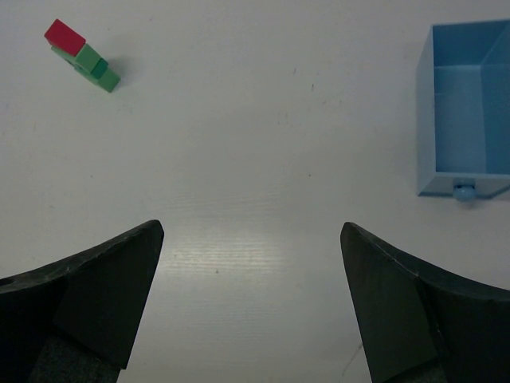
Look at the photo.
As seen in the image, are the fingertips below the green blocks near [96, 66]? Yes.
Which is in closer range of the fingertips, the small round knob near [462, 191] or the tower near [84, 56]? I'd say the small round knob.
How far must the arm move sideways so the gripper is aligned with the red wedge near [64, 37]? Looks like 26.6 cm to the left.
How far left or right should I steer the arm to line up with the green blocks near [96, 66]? Probably 24.1 cm to the left.
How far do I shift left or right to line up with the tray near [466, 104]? Should be 23.3 cm to the right.
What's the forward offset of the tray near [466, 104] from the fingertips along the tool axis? It's 21.6 cm.
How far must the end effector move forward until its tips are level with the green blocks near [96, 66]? It's 34.8 cm.
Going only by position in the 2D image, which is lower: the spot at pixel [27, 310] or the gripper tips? The spot at pixel [27, 310] is lower in the 2D image.
